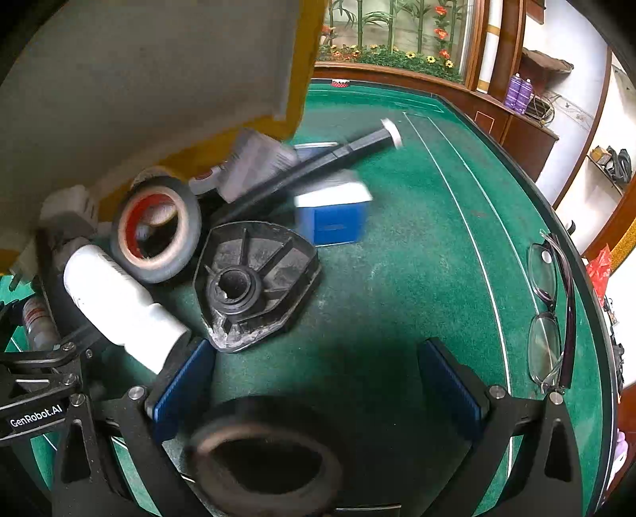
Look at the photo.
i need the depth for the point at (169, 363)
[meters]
0.082 m
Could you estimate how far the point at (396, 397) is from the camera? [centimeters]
10.1 cm
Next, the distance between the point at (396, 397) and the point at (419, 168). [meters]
0.211 m
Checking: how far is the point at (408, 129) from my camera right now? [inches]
11.3 in
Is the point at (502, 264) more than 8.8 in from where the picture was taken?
no
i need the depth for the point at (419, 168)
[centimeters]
21.9 cm
